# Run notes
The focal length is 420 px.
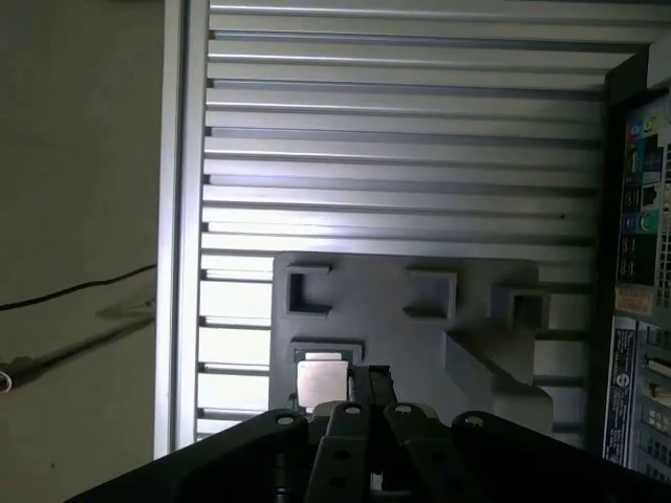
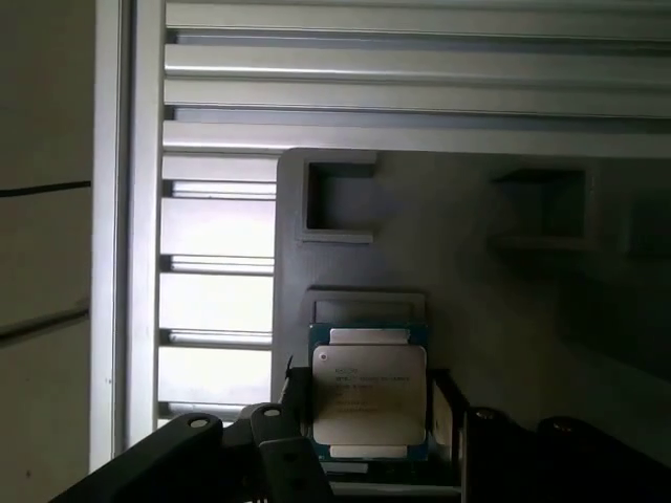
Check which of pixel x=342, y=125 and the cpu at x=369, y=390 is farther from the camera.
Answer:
Pixel x=342, y=125
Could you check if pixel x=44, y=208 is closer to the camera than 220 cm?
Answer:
Yep
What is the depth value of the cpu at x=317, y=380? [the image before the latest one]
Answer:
About 32.6 cm
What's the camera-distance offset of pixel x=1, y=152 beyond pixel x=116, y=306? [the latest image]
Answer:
About 80.1 cm
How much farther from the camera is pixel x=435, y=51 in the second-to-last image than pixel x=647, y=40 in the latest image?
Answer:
12.7 cm
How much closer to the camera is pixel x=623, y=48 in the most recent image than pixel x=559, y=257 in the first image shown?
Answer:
13.0 cm
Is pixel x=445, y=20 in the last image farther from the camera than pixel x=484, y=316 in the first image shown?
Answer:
Nope
